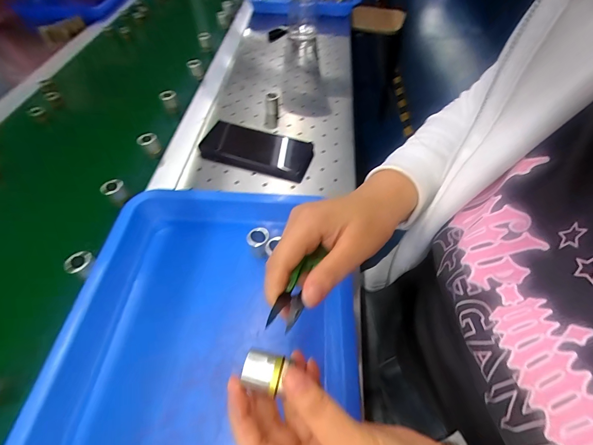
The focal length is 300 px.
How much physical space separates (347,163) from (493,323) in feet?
0.985

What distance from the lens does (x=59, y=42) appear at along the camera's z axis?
0.721 m

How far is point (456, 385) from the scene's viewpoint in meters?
0.269

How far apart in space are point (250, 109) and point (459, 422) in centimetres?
50.9

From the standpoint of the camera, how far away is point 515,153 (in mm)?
192

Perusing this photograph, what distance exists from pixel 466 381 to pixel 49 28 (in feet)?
3.291

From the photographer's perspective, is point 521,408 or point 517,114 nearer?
point 521,408

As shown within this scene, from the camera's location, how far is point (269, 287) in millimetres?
203

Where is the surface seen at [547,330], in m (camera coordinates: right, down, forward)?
(0.134, 0.058, 0.161)

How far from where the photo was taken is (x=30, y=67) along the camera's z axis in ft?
2.836

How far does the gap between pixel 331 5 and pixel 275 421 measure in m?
0.890

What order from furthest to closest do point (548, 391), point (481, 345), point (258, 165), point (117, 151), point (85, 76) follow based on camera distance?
point (85, 76), point (117, 151), point (258, 165), point (481, 345), point (548, 391)

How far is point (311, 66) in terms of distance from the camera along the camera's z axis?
63.0cm

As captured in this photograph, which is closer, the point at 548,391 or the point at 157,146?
the point at 548,391

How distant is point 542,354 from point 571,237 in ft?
0.226

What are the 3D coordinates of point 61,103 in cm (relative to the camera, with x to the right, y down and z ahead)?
(-42.8, -21.7, 54.8)

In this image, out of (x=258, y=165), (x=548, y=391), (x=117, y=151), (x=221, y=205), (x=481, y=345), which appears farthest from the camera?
(x=117, y=151)

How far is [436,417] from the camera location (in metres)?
0.316

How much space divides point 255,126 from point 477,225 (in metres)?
0.380

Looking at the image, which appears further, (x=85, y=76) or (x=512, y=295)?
(x=85, y=76)

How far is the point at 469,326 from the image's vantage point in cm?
19.7

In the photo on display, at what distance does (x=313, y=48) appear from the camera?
67.6cm

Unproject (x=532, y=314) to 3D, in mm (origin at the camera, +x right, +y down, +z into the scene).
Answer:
(135, 53, 172)
